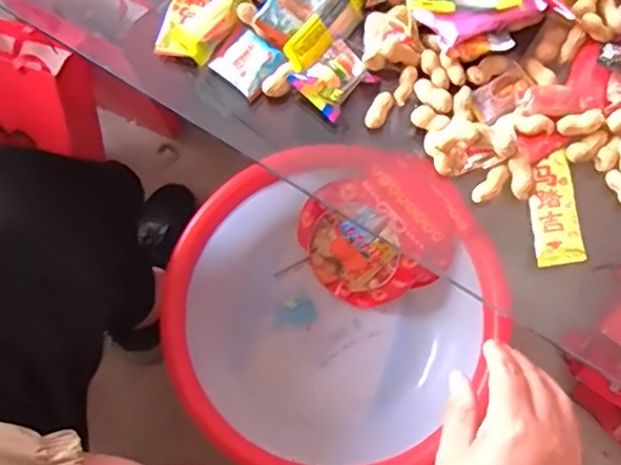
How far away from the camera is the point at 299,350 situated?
30.42 inches

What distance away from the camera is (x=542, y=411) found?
384mm

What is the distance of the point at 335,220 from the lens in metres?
0.749

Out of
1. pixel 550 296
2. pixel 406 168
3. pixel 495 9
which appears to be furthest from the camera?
pixel 550 296

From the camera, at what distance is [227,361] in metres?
0.764

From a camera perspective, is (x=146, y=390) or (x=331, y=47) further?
(x=146, y=390)

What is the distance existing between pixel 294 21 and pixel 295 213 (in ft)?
1.035

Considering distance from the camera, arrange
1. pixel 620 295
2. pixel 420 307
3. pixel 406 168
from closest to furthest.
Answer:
pixel 406 168
pixel 420 307
pixel 620 295

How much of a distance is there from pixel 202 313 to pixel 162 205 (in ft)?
0.863

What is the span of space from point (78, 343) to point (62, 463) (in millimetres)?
113

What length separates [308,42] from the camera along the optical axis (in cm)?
49.3

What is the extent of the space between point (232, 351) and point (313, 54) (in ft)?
1.334

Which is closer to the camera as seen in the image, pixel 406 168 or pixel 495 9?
pixel 495 9

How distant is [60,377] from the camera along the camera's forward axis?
1.727 feet

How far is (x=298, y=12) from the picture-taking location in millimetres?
497

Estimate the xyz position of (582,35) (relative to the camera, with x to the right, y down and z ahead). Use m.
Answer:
(0.219, -0.159, 0.490)

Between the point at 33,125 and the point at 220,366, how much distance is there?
426 mm

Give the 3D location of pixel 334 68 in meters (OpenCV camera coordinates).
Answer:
(0.019, -0.128, 0.486)

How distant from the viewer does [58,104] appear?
0.851 metres

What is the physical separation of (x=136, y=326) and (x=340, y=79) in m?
0.486

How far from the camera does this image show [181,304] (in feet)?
2.129

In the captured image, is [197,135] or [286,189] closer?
[286,189]

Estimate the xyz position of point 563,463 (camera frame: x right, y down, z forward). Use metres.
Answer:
(0.153, 0.139, 0.368)
